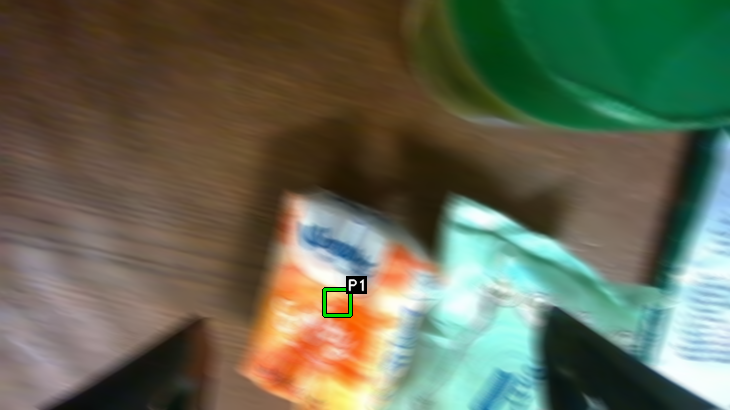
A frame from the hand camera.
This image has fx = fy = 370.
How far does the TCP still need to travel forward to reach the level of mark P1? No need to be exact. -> I'd say 29 millimeters.
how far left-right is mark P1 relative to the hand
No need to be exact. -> 9 millimeters left or so.
